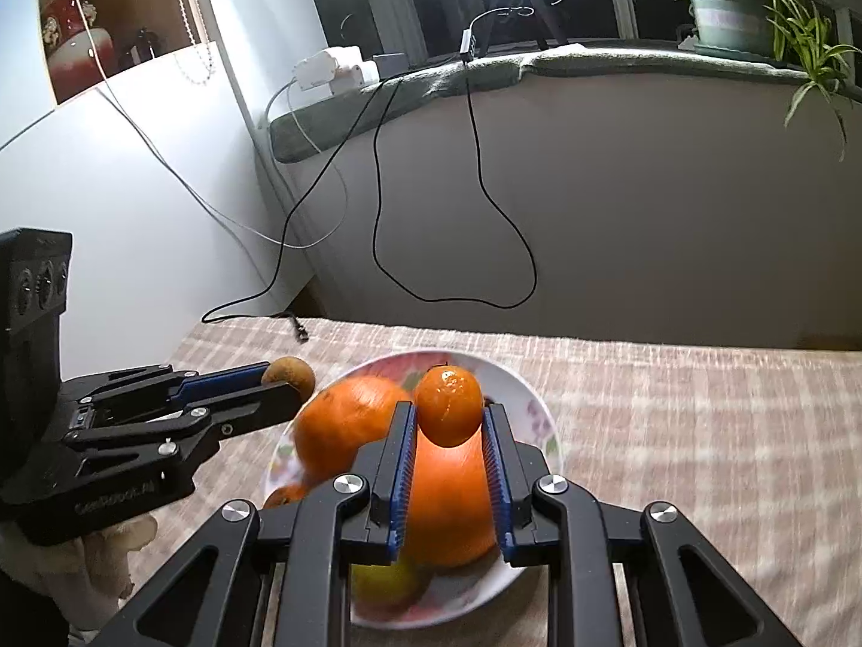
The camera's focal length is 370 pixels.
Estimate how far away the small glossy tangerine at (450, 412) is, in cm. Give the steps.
Actual size ≈ 2.8 cm
Endpoints: (441, 366), (458, 445)
Apparent size = √((458 − 441)² + (445 − 366)²) = 81 px
Distance = focal length × actual size ÷ apparent size = 370 × 2.8 ÷ 81 = 12.8 cm
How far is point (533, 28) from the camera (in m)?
0.41
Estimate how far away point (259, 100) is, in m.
0.52
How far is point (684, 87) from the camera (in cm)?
29.8
